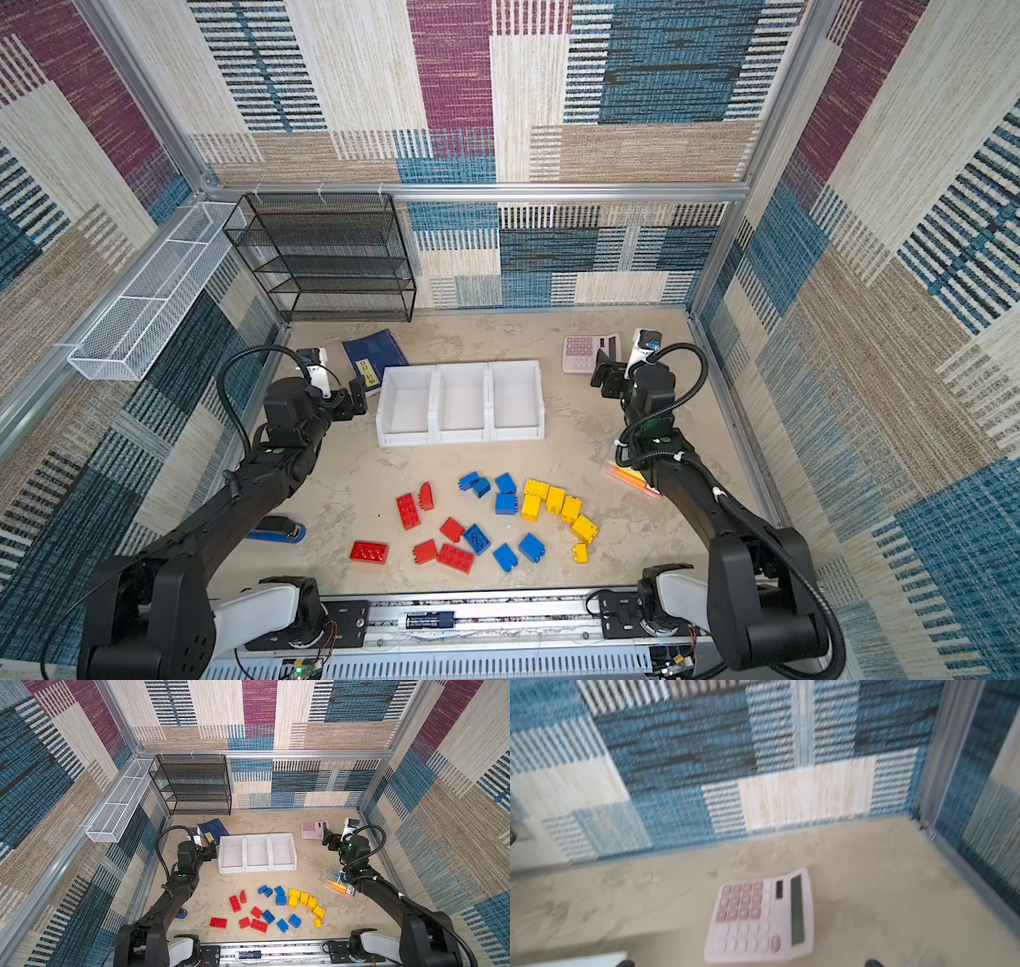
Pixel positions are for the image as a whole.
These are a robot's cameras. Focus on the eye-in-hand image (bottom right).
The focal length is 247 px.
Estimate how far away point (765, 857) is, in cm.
44.2
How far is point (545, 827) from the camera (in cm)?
50.5
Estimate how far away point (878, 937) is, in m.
0.31
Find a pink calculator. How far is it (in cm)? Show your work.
Position in the image: (759, 920)
Opposite edges: (757, 879), (760, 962)
Size in the image = √((760 - 757)² + (962 - 879)²) = 83 px
True size ≈ 11.3 cm
Depth = focal length · true size / size in the image = 247 · 11.3 / 83 = 33.6 cm
